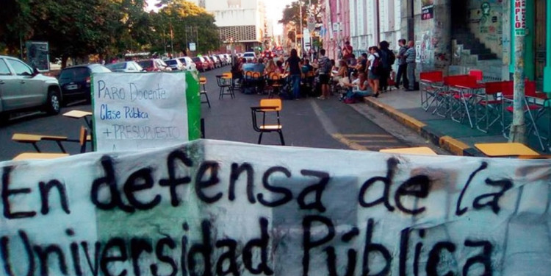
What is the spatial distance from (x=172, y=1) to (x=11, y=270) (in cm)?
6889

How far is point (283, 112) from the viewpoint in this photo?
1862 centimetres

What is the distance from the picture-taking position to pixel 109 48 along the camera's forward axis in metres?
38.4

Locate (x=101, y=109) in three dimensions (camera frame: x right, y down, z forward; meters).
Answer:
(-1.95, -0.32, 7.75)

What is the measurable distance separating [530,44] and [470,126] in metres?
5.16

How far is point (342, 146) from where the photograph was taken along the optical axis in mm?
12086

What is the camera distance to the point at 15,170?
14.9 ft

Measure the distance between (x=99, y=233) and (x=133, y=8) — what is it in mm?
41803

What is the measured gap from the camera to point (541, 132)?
1162 centimetres

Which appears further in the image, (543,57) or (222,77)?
(222,77)

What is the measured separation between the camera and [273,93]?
24.9m

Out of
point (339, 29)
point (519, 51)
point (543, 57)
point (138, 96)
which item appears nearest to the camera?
point (138, 96)

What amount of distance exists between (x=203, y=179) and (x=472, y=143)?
7626 mm

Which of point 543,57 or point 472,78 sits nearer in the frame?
point 472,78

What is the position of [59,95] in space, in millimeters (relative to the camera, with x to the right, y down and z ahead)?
(-6444, -1273, 20609)

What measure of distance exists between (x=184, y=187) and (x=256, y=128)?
247 inches

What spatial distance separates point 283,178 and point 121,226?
112cm

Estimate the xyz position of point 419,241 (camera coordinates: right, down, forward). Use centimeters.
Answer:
(93, 67, 448)

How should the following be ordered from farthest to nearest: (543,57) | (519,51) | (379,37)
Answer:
1. (379,37)
2. (543,57)
3. (519,51)

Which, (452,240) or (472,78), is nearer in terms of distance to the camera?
(452,240)

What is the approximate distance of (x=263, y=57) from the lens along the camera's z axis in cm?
3556

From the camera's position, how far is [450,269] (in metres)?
4.50

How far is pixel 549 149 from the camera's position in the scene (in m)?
9.95
